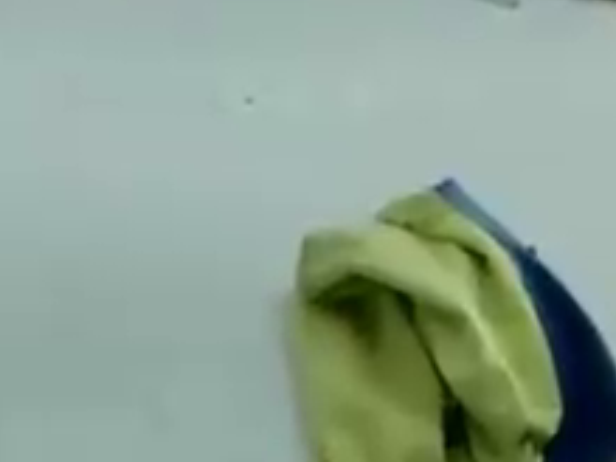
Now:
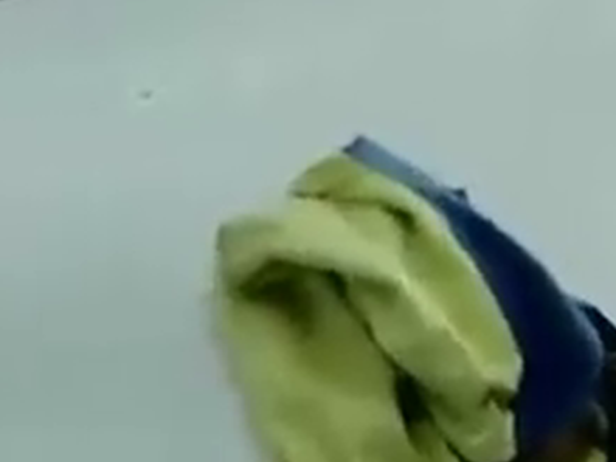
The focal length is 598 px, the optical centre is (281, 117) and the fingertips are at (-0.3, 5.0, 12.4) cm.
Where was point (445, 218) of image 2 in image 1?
[517, 267]
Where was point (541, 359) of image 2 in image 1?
[579, 413]
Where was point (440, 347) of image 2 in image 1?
[492, 383]
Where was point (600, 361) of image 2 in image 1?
out of view
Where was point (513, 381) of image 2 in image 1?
[552, 427]
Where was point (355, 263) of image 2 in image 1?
[429, 290]
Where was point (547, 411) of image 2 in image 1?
[576, 461]
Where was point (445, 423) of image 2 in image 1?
[481, 455]
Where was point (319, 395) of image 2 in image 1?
[374, 407]
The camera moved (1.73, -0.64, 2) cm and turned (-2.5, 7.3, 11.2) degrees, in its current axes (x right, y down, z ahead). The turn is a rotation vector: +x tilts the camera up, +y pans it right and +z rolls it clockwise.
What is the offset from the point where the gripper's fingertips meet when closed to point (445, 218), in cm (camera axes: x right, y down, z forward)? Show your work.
Same point in image 1: (517, 267)
Lens distortion: too large to triangulate
Depth ≈ 28.6 cm
Right of the camera ≈ 8.2 cm
Down from the camera ≈ 5.0 cm
Offset = (right, down, depth) − fingertips = (8.2, 5.0, 28.6) − (-0.3, 5.0, 12.4) = (8.5, 0.0, 16.2) cm
Would closing now pinch that exact spot? no
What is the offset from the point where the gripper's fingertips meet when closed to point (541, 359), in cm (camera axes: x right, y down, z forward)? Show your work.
Same point in image 1: (579, 413)
Lens distortion: too large to triangulate
Depth ≈ 22.3 cm
Right of the camera ≈ 11.1 cm
Down from the camera ≈ 10.3 cm
Offset = (right, down, depth) − fingertips = (11.1, 10.3, 22.3) − (-0.3, 5.0, 12.4) = (11.4, 5.3, 9.9) cm
Would closing now pinch that exact spot? no
